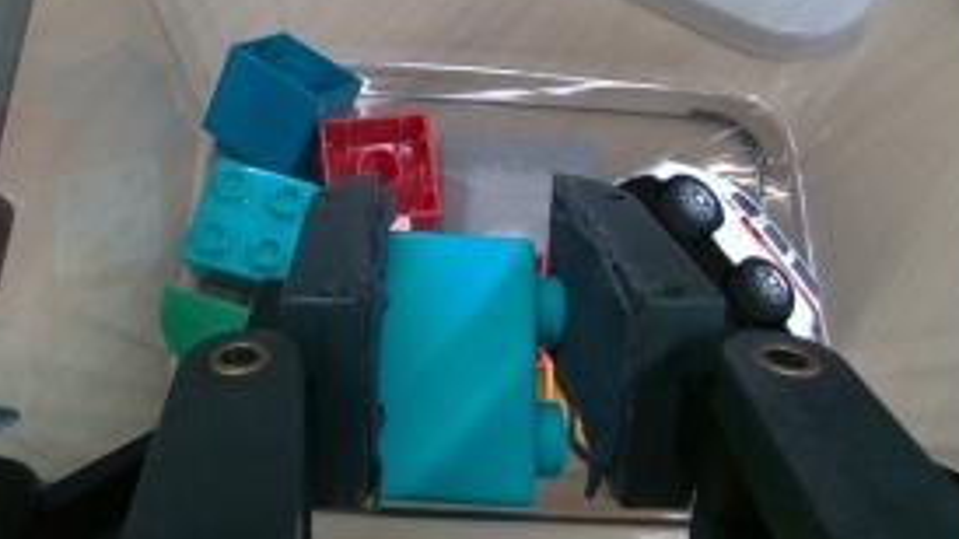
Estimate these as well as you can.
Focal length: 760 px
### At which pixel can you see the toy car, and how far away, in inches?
x=733, y=246, 7.8 inches

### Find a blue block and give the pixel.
x=278, y=99

